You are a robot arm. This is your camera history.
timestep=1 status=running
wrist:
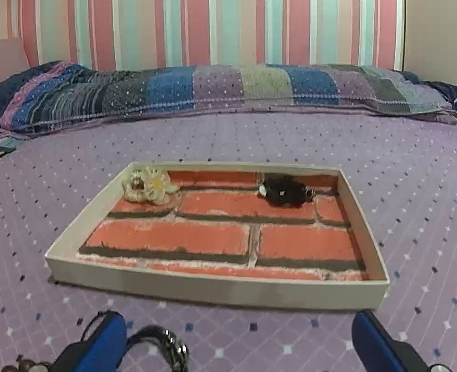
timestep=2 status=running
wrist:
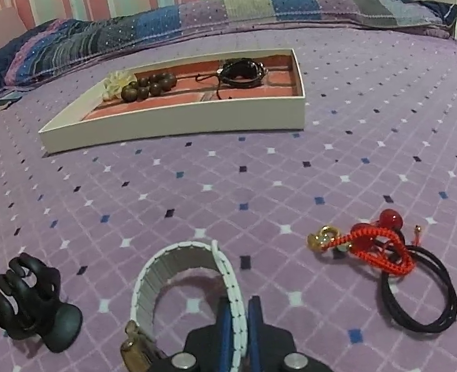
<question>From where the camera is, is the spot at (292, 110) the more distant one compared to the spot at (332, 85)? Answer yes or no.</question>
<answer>No.</answer>
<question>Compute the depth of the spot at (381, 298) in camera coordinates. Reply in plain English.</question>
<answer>The camera is separated from the spot at (381, 298) by 5.0 in.</answer>
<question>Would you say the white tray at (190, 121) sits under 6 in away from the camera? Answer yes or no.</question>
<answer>No.</answer>
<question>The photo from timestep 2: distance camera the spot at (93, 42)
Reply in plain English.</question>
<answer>The image puts the spot at (93, 42) at a depth of 37.7 in.</answer>
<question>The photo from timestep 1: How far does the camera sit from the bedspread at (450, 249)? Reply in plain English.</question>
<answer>The camera is separated from the bedspread at (450, 249) by 11.4 in.</answer>
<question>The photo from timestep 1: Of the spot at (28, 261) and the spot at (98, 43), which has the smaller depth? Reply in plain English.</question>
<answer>In the depth comparison of the spot at (28, 261) and the spot at (98, 43), the closer one is the spot at (28, 261).</answer>
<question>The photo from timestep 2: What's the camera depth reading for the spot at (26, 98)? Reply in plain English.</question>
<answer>The estimated depth of the spot at (26, 98) from the camera is 32.1 in.</answer>
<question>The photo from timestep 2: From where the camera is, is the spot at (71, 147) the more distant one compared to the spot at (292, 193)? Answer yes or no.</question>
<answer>Yes.</answer>
